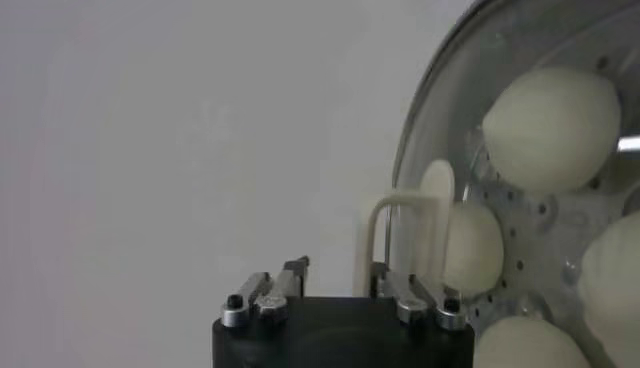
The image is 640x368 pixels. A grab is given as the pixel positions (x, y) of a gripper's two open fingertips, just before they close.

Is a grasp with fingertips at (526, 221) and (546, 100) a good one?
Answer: No

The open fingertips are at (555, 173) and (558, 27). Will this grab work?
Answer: No

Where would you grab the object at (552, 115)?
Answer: [[549, 202], [553, 58]]

